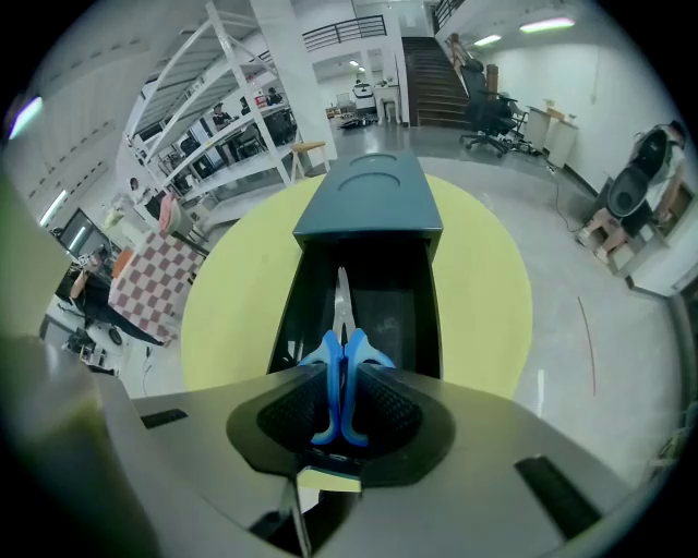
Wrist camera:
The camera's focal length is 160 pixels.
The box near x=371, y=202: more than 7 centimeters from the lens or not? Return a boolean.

true

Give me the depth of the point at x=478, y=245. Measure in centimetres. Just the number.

18.9

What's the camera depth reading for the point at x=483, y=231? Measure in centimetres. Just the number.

19.9

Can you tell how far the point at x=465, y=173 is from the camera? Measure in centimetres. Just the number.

123.6

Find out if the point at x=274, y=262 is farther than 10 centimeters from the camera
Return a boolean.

true

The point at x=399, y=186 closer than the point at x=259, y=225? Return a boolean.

true

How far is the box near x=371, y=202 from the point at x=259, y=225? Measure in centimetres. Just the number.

27.8

